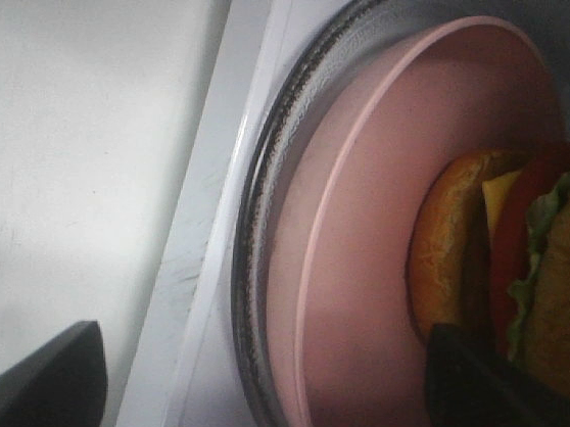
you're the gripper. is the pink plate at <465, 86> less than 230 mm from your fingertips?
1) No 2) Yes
2
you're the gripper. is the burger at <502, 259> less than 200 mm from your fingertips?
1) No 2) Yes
2
